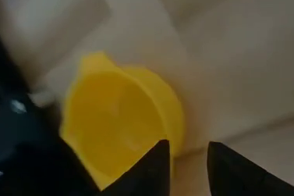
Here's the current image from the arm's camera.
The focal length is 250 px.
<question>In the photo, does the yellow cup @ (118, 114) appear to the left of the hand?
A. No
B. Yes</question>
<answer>B. Yes</answer>
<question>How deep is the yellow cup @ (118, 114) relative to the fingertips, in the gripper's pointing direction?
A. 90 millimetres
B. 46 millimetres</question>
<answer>B. 46 millimetres</answer>
